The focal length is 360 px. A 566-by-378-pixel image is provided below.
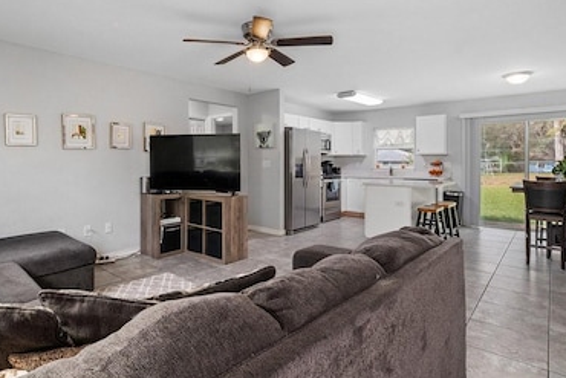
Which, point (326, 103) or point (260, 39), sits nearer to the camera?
point (260, 39)

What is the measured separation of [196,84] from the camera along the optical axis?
5.16 metres

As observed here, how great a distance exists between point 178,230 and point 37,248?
1863mm

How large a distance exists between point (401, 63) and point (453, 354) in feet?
10.8

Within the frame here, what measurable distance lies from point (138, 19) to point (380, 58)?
259 cm

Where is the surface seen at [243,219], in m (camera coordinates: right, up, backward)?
(-0.50, -0.35, -4.35)

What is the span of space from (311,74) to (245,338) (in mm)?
4303

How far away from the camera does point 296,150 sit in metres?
5.98

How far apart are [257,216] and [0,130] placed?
3.91 m

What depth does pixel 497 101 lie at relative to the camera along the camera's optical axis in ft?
21.0

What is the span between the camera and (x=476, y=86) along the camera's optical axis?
5.49 metres

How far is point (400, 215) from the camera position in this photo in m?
5.44

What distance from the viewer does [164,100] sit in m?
4.72

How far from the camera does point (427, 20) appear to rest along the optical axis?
116 inches

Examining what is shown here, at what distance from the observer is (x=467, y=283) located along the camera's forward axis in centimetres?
374

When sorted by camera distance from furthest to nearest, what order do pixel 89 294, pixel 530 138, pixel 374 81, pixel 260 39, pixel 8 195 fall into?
1. pixel 530 138
2. pixel 374 81
3. pixel 8 195
4. pixel 260 39
5. pixel 89 294

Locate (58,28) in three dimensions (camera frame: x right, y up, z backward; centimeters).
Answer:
(-200, 144, -293)

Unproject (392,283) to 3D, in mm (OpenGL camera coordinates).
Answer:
(367, -318, -1313)

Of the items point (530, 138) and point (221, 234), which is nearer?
point (221, 234)

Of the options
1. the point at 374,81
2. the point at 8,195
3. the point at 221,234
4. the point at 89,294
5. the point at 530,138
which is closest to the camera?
the point at 89,294

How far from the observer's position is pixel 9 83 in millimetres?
3273

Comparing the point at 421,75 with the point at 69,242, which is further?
the point at 421,75

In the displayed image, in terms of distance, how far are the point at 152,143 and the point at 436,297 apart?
3734 millimetres
